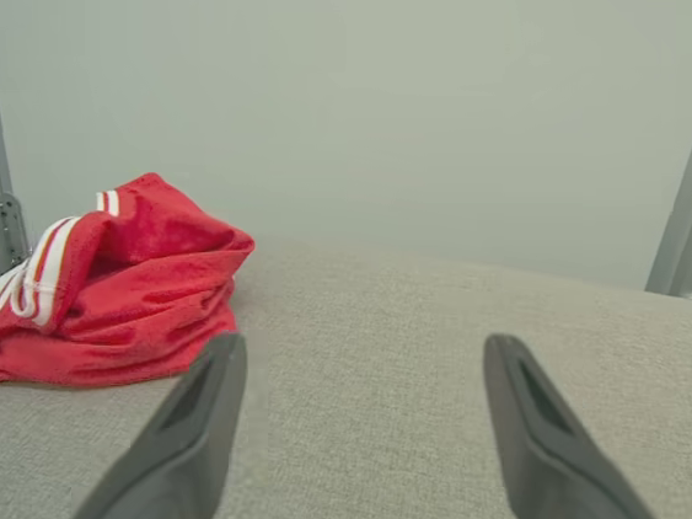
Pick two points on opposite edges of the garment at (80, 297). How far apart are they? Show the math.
Physical size ≈ 9.7 cm
Edge pixels: (37, 245), (147, 380)
Size in the image = √((147 - 37)² + (380 - 245)²) = 174 px
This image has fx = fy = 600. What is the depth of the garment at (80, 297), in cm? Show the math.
Distance = focal length × physical size / size in the image = 600 × 9.7 / 174 = 33.4 cm
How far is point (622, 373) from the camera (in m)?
0.372
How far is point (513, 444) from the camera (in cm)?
9.1
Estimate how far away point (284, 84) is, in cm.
79.8
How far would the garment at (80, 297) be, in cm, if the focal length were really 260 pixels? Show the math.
Distance = focal length × physical size / size in the image = 260 × 9.7 / 174 = 14.5 cm
